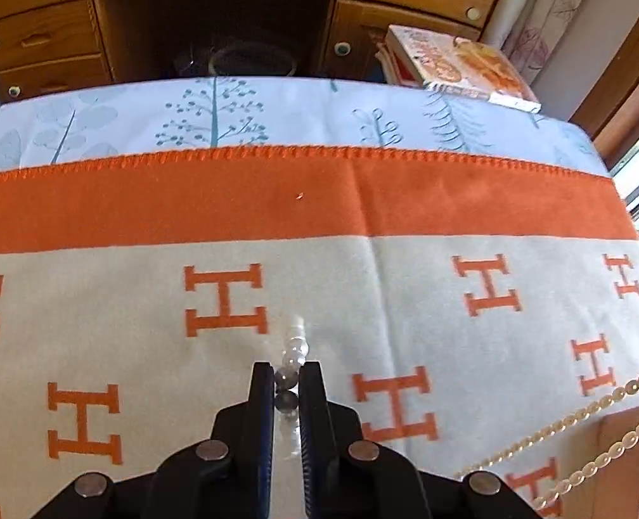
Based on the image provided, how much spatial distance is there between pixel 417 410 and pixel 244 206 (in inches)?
6.39

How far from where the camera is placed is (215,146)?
0.859 feet

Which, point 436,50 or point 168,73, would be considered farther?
point 168,73

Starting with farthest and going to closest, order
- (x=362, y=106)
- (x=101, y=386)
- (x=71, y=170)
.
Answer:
(x=362, y=106)
(x=71, y=170)
(x=101, y=386)

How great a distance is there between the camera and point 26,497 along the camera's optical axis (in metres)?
0.138

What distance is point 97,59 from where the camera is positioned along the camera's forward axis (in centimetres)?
70.7

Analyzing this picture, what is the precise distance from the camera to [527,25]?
651 mm

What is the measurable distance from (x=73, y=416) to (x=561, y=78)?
3.193 ft

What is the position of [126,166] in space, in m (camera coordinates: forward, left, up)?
(0.244, 0.134, 0.067)

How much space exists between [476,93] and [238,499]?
0.617 metres

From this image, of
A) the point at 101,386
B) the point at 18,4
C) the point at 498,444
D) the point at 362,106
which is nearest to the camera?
the point at 101,386

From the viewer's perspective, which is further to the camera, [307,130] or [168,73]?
[168,73]

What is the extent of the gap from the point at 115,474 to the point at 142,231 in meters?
0.146

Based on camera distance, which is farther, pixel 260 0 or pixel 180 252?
pixel 260 0

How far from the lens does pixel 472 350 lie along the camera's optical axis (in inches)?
8.86

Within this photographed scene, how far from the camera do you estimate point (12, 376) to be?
0.167m

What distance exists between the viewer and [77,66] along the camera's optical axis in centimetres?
70.4

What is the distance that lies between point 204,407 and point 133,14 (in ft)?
2.950

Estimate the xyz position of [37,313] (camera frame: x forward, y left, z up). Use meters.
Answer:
(0.188, 0.168, -0.031)

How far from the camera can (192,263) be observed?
0.723 feet

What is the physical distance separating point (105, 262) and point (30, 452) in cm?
12.5

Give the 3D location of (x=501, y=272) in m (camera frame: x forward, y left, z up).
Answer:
(0.256, -0.130, -0.008)

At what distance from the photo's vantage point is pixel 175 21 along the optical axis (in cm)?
77.8
